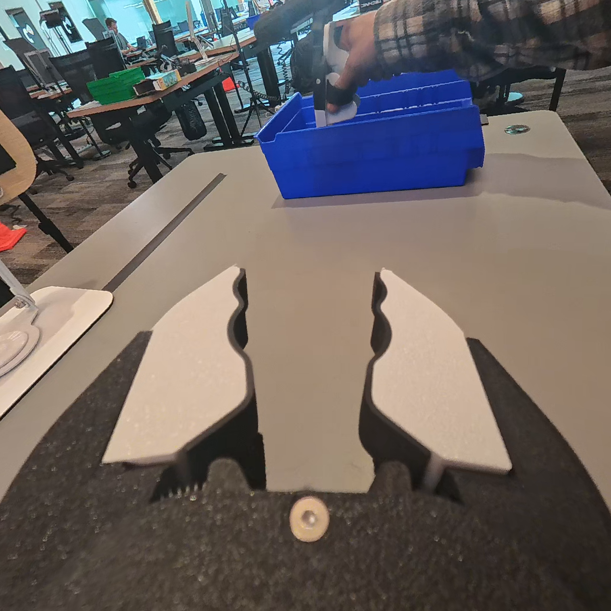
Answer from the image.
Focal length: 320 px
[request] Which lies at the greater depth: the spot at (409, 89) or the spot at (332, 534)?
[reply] The spot at (409, 89).
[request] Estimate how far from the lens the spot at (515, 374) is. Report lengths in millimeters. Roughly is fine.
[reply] ~235 millimeters.
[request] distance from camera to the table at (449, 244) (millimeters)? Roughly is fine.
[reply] ~350 millimeters.
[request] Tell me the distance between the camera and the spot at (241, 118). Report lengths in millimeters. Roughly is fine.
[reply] ~3883 millimeters.
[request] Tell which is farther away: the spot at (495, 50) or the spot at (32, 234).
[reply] The spot at (32, 234).
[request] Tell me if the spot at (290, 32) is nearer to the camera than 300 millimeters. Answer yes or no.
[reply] No.
